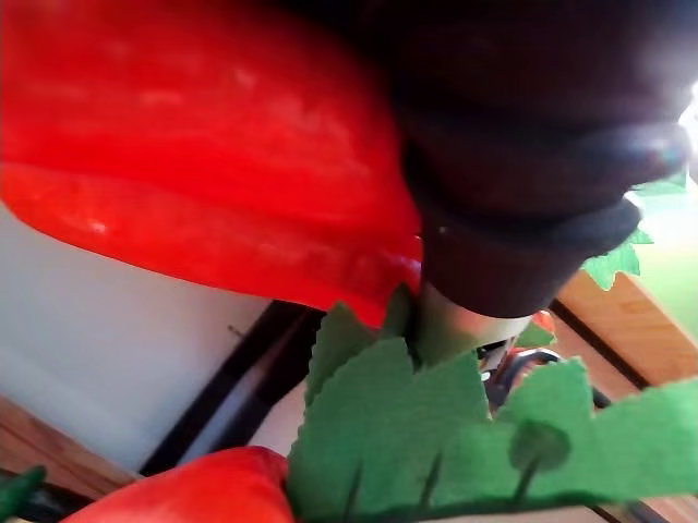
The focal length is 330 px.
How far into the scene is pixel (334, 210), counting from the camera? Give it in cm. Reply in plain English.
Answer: The camera is separated from pixel (334, 210) by 12.9 centimeters.
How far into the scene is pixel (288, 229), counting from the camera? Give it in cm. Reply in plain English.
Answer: The camera is separated from pixel (288, 229) by 14.2 centimeters.
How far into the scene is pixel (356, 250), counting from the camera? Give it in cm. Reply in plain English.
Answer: The camera is separated from pixel (356, 250) by 15.8 centimeters.
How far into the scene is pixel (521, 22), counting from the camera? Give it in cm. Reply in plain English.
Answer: The camera is separated from pixel (521, 22) by 6.7 centimeters.
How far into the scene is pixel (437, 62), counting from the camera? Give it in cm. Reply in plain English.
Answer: The camera is separated from pixel (437, 62) by 6.1 centimeters.
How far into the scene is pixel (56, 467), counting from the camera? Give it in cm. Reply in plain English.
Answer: The camera is separated from pixel (56, 467) by 34.0 centimeters.
